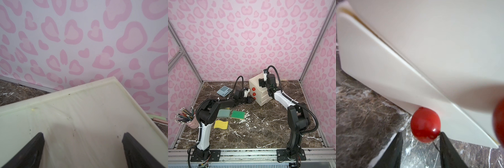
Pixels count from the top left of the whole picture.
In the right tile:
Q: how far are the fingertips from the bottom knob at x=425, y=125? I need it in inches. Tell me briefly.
Estimated at 0.7 inches.

